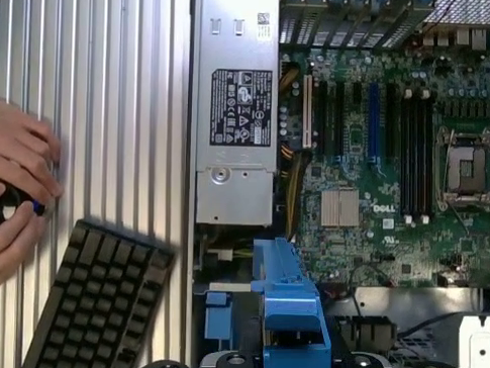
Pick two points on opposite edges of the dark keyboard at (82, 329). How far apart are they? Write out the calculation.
Actual span ≈ 11.8 cm
Edge pixels: (42, 314), (138, 351)
Span in the image = √((138 - 42)² + (351 - 314)²) = 103 px
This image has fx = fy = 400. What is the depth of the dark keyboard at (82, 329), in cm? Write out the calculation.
Distance = focal length · actual span / span in the image = 400 · 11.8 / 103 = 45.8 cm
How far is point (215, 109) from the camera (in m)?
0.330
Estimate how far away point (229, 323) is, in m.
0.333
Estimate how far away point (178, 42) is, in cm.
49.9
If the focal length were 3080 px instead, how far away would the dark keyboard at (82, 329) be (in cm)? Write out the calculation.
Distance = focal length · actual span / span in the image = 3080 · 11.8 / 103 = 352.9 cm
